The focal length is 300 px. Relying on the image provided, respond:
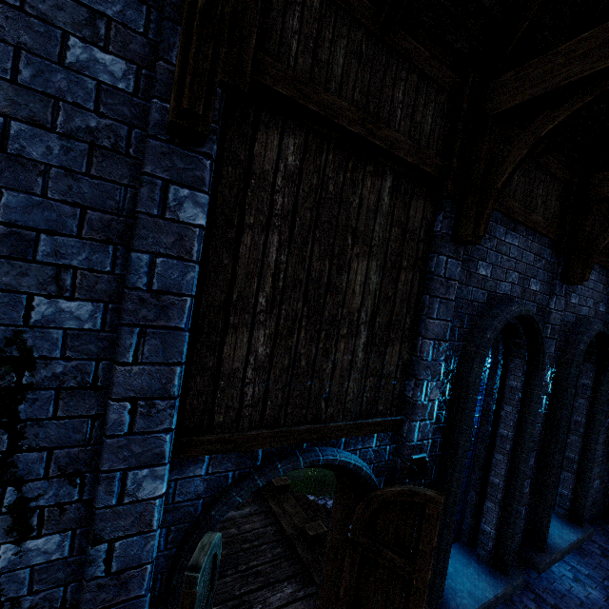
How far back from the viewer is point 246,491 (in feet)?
8.41

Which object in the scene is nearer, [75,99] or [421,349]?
[75,99]

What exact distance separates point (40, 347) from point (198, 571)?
164 centimetres

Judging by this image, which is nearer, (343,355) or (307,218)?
(307,218)

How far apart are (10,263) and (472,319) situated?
14.8 ft

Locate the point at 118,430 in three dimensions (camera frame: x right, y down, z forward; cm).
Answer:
(-122, 83, 200)

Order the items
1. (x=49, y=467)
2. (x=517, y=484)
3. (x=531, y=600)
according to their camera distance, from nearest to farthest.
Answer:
1. (x=49, y=467)
2. (x=517, y=484)
3. (x=531, y=600)

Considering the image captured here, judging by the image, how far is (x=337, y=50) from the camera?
2561 millimetres

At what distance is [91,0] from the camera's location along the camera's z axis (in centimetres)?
177

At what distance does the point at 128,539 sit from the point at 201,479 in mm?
567

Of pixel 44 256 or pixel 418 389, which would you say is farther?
pixel 418 389

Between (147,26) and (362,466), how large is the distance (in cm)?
404

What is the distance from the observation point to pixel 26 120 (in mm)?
1679

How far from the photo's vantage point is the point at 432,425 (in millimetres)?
3701

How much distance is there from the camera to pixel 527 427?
184 inches

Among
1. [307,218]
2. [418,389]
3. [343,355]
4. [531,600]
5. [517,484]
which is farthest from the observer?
[531,600]

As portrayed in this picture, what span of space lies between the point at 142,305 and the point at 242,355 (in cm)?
87

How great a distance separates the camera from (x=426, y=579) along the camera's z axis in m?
3.00

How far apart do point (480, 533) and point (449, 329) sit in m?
3.82

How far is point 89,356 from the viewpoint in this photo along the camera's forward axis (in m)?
1.94

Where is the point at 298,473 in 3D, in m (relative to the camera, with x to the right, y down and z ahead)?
(-0.41, 11.27, 20.31)

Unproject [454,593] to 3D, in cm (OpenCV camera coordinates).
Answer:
(209, 403, 425)

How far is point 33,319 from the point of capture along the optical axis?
178cm
